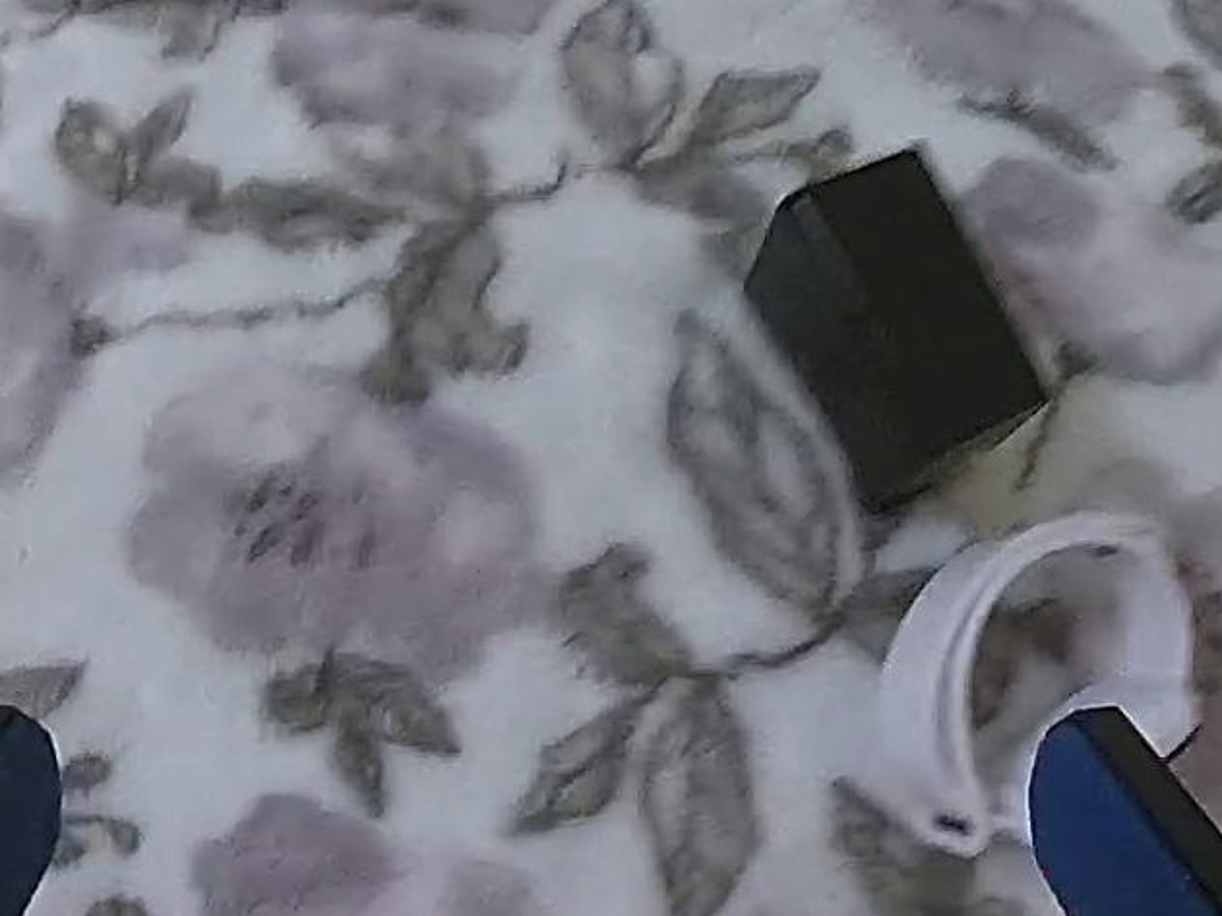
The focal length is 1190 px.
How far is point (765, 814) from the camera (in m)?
0.19
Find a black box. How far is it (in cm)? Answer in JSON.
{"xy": [893, 328], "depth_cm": 18.7}
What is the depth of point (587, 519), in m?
0.21
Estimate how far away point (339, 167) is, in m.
0.24
